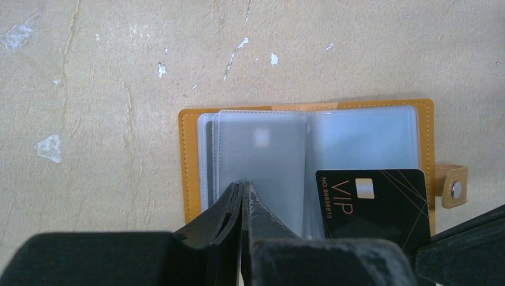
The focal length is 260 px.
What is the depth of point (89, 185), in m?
0.161
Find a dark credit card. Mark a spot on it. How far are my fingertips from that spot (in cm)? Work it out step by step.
Where the fingertips would meet: at (242, 188), depth ≈ 14.8 cm
Dark credit card: at (374, 205), depth ≈ 13.1 cm
Forward = object depth − fingertip depth = 13.1 − 14.8 = -1.7 cm
Right of the fingertips ≈ 6.8 cm
Down from the fingertips ≈ 0.6 cm
Total distance = √(forward² + right² + down²) = √((-1.7)² + 6.8² + 0.6²) = 7.0 cm
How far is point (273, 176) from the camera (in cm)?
15.4
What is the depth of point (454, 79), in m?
0.171
